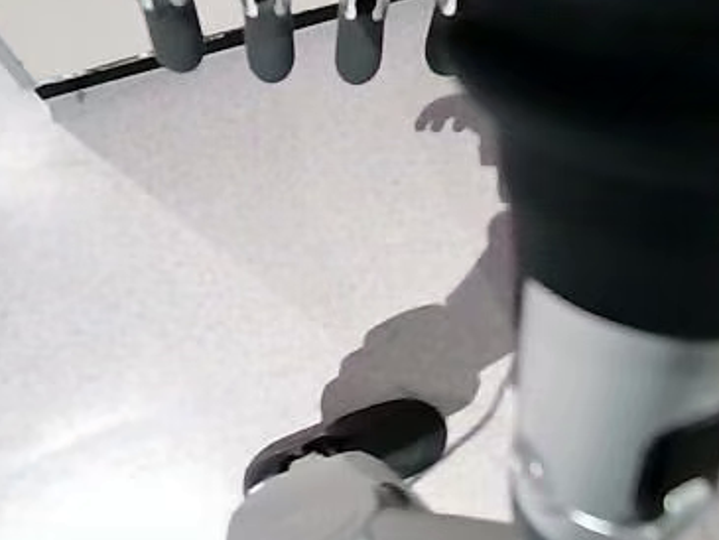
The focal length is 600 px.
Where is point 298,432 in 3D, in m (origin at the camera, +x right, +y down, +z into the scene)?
(-0.058, 0.151, 0.559)

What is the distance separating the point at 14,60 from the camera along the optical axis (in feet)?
1.963

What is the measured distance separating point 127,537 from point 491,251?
1.443 feet

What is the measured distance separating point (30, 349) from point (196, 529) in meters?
0.235

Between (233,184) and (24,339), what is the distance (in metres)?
0.259

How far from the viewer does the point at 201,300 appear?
593 millimetres

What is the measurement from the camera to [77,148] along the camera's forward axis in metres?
0.635

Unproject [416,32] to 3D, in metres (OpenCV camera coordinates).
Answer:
(0.064, -0.273, 0.706)

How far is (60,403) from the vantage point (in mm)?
556

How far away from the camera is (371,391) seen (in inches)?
22.67

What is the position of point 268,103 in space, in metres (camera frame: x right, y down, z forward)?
(-0.102, -0.186, 0.667)

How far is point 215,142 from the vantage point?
64.8 centimetres

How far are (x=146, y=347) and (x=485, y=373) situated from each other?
0.329 metres

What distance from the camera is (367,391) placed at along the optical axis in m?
0.576

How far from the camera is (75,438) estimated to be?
547 millimetres

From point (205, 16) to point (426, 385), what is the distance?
0.451 metres

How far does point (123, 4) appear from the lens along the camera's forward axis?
1.932 feet

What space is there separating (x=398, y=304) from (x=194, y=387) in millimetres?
216
